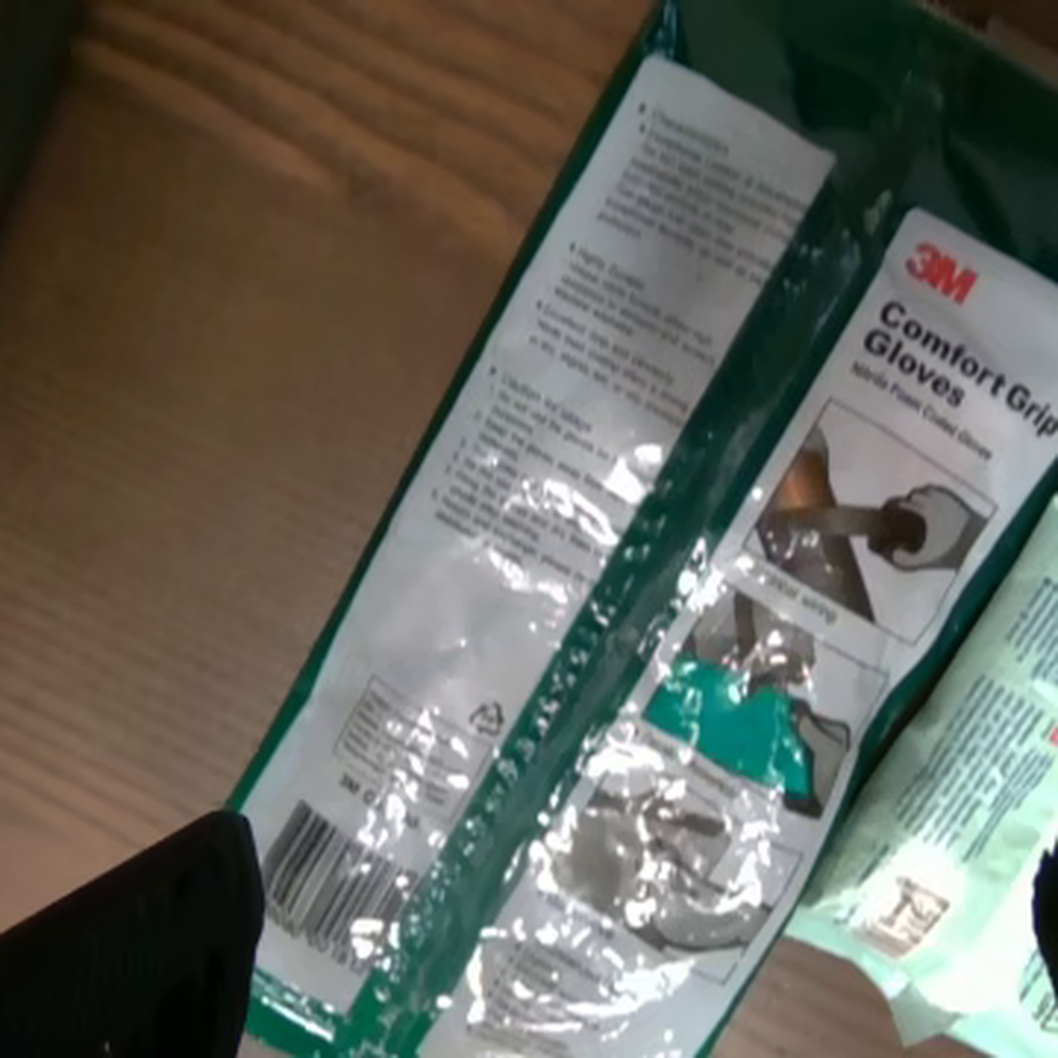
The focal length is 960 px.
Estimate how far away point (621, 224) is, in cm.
21.7
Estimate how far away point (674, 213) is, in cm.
21.5
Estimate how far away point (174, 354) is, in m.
0.24
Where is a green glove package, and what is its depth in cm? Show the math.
Pixel: (853, 274)
Endpoints: (436, 422), (900, 711)
Apparent size = √((900 - 436)² + (711 - 422)²) = 547 px
Actual size ≈ 12.8 cm
Distance = focal length · actual size / apparent size = 960 · 12.8 / 547 = 22.5 cm
